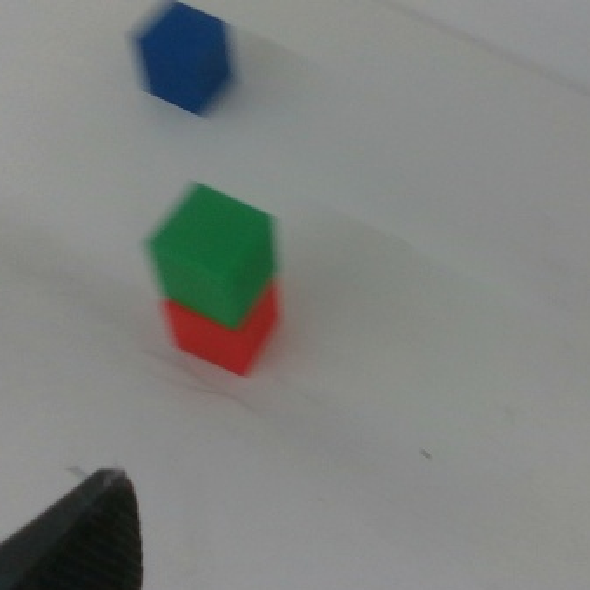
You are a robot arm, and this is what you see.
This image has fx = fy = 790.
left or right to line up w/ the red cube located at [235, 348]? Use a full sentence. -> The lateral correction needed for the red cube located at [235, 348] is to the left.
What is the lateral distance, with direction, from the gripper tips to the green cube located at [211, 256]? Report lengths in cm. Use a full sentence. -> For the fingers to line up with the green cube located at [211, 256], the hand should shift 7.2 cm left.
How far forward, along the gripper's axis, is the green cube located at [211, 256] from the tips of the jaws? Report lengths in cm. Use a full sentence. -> Looking down the gripper's axis, the fingertips are behind the green cube located at [211, 256] by 29.1 cm.
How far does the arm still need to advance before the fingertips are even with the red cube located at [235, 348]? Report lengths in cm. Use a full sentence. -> Depth-wise, along the approach, the red cube located at [235, 348] lies in front of the fingers by 33.3 cm.
